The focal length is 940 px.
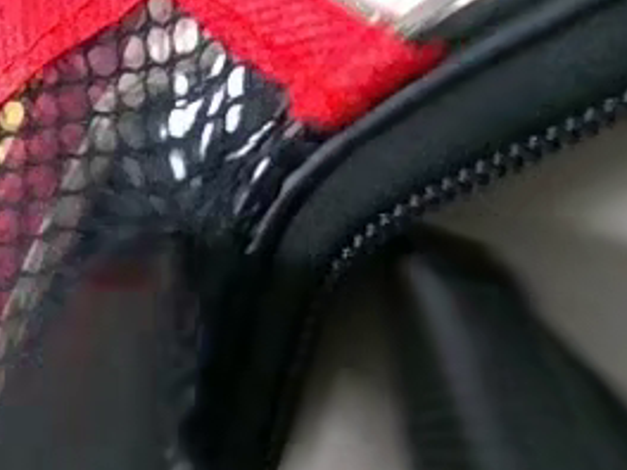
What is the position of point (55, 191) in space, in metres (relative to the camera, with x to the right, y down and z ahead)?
(-0.028, -0.005, 0.099)

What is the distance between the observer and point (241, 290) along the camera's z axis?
9.1cm

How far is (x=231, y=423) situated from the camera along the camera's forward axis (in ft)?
0.328

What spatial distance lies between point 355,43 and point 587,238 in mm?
30

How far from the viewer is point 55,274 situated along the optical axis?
0.099m

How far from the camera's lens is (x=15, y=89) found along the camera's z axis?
10.2 centimetres

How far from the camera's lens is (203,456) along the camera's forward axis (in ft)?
0.335

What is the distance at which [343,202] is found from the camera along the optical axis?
8.5 cm

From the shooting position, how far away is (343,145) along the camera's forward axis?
0.083 meters

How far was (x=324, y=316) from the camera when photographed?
96 millimetres

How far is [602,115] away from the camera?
7.7cm

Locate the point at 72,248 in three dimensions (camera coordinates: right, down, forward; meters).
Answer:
(-0.026, 0.001, 0.099)

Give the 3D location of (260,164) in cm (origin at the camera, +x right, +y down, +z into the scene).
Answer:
(-0.5, -0.6, 8.6)
